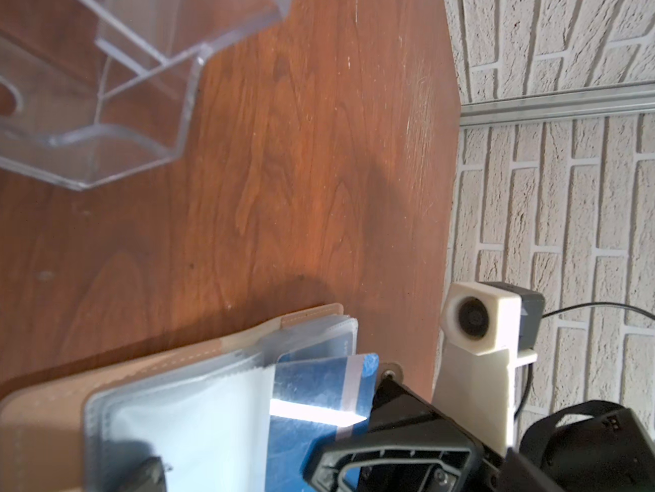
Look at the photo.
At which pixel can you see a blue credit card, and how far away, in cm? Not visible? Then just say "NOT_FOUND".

(319, 389), 14.0 centimeters

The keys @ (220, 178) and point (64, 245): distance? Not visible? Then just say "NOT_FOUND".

NOT_FOUND

